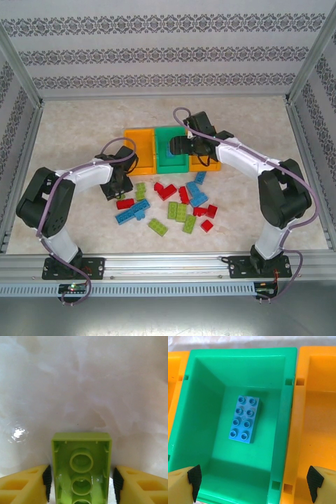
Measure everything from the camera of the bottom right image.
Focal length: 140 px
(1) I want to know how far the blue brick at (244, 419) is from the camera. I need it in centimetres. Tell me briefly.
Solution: The camera is 18.7 centimeters from the blue brick at (244, 419).
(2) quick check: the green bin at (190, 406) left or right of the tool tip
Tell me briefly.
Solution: That's left.
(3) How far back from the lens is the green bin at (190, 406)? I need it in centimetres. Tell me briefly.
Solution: 15.7 centimeters.
